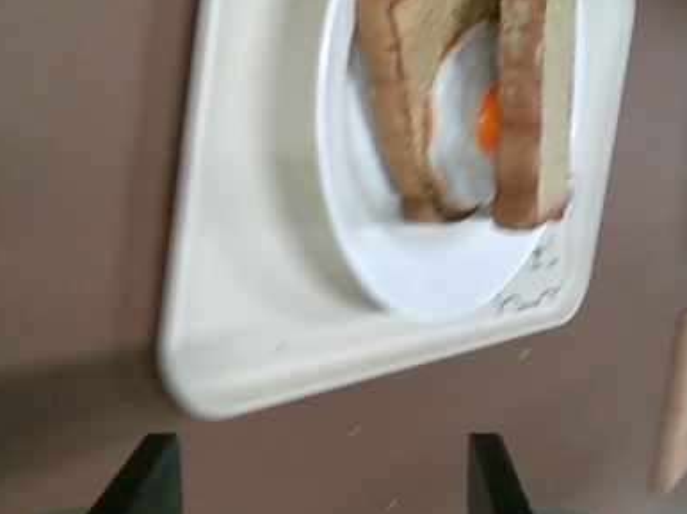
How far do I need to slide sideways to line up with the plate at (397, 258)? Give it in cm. right by 2.5
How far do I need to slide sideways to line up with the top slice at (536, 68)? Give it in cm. right by 8.2
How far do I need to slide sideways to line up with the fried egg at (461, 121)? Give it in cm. right by 5.5
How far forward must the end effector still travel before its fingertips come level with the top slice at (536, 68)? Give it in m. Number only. 0.139
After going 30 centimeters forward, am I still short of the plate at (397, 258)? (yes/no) no
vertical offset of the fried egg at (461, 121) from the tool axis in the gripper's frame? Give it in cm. up by 8.5
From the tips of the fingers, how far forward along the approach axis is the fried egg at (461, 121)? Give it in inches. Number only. 6.6
